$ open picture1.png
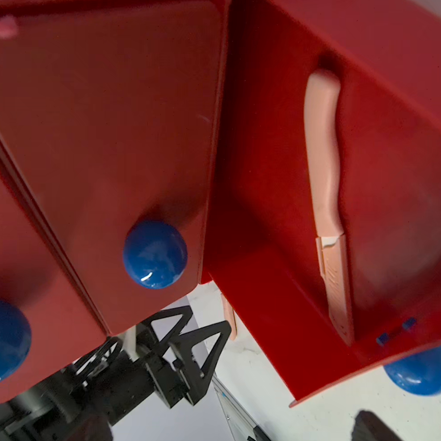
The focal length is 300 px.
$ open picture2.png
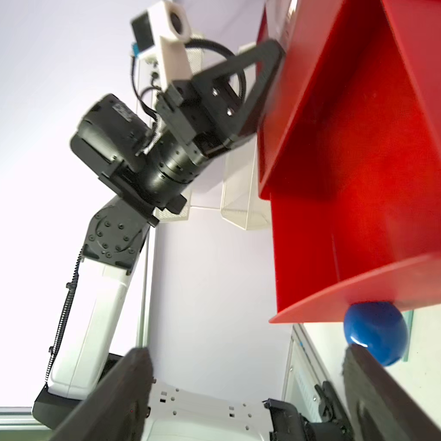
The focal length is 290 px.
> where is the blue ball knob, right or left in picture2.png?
right
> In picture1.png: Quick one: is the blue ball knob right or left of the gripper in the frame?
right
